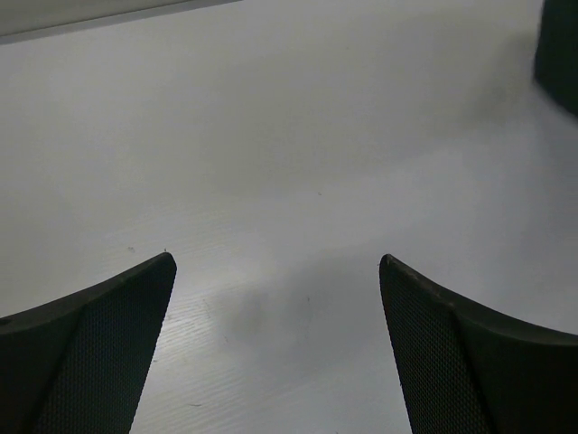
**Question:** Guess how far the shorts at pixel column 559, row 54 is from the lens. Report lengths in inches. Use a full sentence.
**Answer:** The z-distance from the camera to the shorts at pixel column 559, row 54 is 18.1 in.

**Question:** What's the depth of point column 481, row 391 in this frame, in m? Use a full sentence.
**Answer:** From the lens, point column 481, row 391 is about 0.070 m away.

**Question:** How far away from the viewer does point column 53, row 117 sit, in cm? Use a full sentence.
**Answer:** From where the picture was taken, point column 53, row 117 is about 39.6 cm away.

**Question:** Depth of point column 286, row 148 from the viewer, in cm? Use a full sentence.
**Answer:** From where the picture was taken, point column 286, row 148 is about 41.7 cm away.

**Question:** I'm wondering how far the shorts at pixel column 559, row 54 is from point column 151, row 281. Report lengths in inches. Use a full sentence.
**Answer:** Measured in 3D, the distance from point column 151, row 281 to the shorts at pixel column 559, row 54 is 22.6 in.

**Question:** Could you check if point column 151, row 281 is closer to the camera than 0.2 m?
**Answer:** yes

